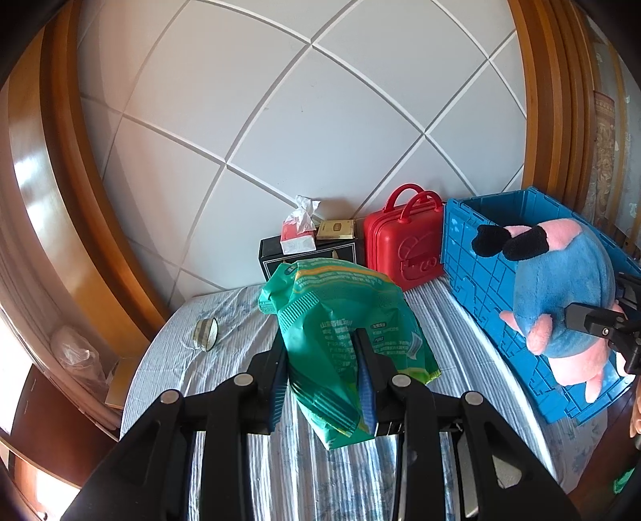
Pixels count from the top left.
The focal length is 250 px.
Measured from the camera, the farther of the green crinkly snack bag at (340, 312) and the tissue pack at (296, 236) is the tissue pack.
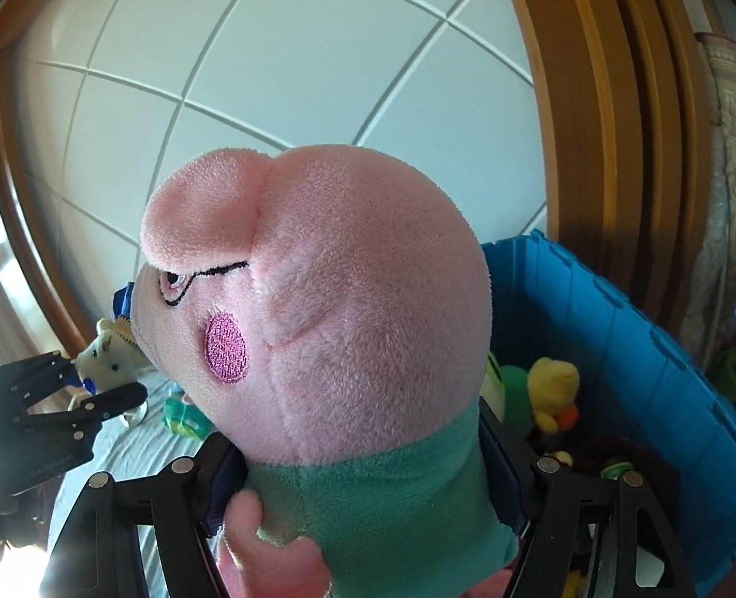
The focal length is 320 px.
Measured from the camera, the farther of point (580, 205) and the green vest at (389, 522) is point (580, 205).
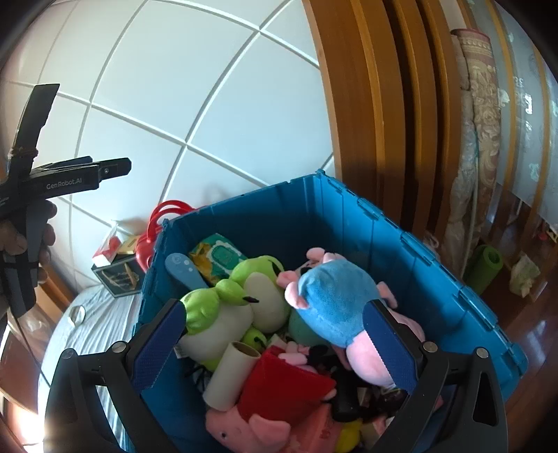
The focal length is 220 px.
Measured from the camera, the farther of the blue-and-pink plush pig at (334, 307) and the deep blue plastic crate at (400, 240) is the deep blue plastic crate.
